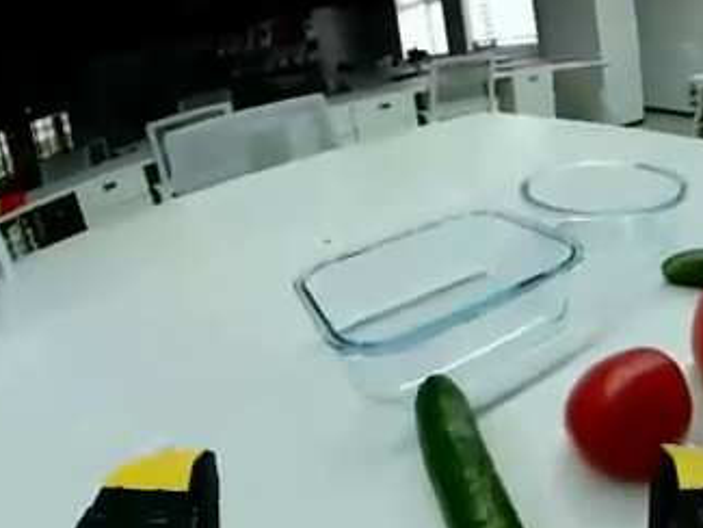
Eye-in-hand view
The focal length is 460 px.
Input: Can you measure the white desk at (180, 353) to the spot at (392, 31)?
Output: Roughly 4.30 m.
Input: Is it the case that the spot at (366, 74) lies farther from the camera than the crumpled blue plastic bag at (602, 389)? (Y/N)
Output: I can't see the crumpled blue plastic bag here.
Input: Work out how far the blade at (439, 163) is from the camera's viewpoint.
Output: I'd need a view that shows the blade, and this one doesn't.
